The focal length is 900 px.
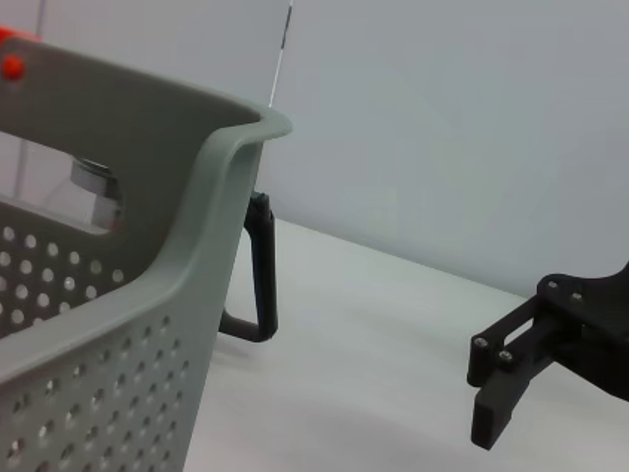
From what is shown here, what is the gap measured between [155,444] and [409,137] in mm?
642

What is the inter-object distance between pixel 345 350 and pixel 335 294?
4.58 inches

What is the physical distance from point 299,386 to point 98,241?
24.4 cm

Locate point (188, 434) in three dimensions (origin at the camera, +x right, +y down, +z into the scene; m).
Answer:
(-0.040, 0.064, 0.296)

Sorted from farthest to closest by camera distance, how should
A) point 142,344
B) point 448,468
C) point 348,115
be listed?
point 348,115 → point 448,468 → point 142,344

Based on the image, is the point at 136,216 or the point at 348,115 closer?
the point at 136,216

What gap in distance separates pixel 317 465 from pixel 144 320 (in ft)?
0.861

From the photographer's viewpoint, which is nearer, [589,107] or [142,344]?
[142,344]

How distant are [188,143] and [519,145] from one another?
577mm

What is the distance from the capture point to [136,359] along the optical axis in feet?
0.771

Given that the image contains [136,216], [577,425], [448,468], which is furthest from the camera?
[577,425]

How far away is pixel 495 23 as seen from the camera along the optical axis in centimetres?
82.9

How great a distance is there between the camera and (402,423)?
539 mm

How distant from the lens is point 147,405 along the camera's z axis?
0.253 metres

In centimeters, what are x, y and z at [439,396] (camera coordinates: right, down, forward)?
(8.1, 10.4, 58.5)

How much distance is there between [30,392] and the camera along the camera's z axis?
190 millimetres

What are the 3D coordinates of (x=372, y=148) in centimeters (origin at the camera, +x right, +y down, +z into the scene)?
(5.7, -8.7, 89.2)

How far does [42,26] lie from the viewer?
0.566 meters

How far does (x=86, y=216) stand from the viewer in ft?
1.802

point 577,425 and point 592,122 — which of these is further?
point 592,122

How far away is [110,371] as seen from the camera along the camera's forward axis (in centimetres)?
22.2

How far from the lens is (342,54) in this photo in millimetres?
885

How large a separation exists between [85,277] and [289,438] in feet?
0.622
